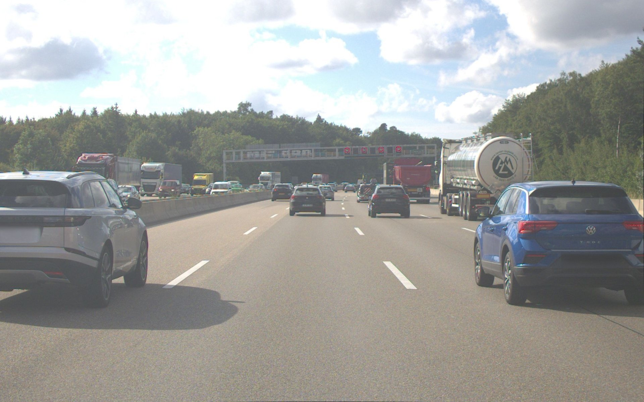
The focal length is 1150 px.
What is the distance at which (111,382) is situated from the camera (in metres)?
8.83

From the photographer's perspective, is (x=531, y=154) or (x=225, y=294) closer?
(x=225, y=294)

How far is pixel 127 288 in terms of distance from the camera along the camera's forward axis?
49.3 ft

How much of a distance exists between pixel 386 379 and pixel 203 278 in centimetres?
967

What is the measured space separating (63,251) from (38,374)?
285 centimetres

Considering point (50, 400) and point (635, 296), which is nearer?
point (50, 400)

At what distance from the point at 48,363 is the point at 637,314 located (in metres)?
7.17

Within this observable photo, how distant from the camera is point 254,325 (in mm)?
12337

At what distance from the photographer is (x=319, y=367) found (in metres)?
9.56

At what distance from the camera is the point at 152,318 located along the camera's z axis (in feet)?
42.5

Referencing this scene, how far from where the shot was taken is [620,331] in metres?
11.9

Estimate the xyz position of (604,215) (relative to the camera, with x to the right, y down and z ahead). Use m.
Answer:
(3.07, 0.20, 12.39)

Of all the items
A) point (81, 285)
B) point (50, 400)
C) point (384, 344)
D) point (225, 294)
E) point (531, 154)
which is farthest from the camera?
point (531, 154)

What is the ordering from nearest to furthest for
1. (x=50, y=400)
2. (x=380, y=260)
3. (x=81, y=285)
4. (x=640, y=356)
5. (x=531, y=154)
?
(x=50, y=400) < (x=640, y=356) < (x=81, y=285) < (x=380, y=260) < (x=531, y=154)

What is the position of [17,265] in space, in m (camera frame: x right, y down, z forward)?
(-3.01, 0.68, 11.43)

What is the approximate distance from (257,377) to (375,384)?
3.25ft

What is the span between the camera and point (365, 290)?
54.1 feet

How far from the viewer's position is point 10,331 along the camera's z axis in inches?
464

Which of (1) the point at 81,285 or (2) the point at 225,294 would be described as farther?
(2) the point at 225,294

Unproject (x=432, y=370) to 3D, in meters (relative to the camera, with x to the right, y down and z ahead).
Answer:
(0.92, 1.41, 9.43)

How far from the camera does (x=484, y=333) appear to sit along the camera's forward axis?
11.7 metres

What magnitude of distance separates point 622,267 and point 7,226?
6380mm

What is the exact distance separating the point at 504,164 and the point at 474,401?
1495 inches
